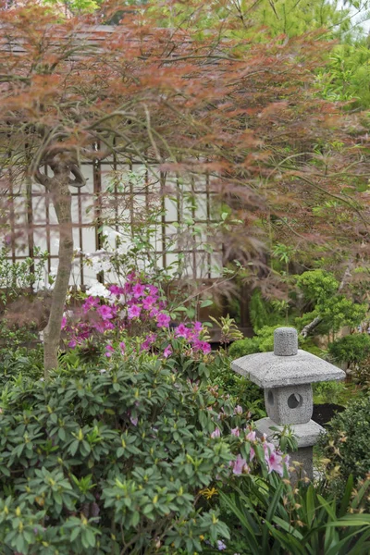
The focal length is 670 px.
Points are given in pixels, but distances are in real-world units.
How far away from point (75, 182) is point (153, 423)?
1.09 m

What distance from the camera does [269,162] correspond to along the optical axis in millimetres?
2877

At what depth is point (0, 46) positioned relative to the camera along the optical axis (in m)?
2.86

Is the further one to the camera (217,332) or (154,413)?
(217,332)

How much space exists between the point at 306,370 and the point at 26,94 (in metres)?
2.36

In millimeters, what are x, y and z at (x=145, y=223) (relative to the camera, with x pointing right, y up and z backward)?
(-265, 365, -4547)

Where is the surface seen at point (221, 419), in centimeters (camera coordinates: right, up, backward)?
(17, -67, -317)

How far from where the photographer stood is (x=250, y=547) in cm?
276

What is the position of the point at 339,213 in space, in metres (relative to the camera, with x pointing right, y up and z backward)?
(0.75, 0.31, -3.24)

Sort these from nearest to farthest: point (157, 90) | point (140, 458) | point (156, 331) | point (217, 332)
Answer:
1. point (157, 90)
2. point (140, 458)
3. point (156, 331)
4. point (217, 332)

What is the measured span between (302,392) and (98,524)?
64.0 inches

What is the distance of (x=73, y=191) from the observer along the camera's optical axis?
813cm

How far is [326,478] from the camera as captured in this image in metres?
3.07

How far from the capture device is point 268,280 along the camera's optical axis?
8.89ft

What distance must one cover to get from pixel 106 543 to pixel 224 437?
719mm

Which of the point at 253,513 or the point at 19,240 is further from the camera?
the point at 253,513

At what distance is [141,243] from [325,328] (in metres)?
2.51

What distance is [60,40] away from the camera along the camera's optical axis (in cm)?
255

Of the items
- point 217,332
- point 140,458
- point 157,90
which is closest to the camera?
point 157,90

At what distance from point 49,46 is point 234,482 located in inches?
76.9

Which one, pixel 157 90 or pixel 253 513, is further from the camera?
pixel 253 513

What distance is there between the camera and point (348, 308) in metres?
5.71

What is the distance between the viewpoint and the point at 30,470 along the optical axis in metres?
2.46
